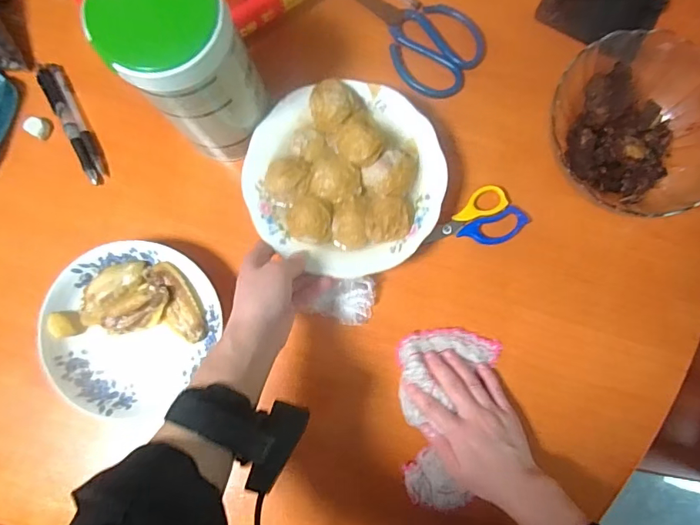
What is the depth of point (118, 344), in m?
0.44
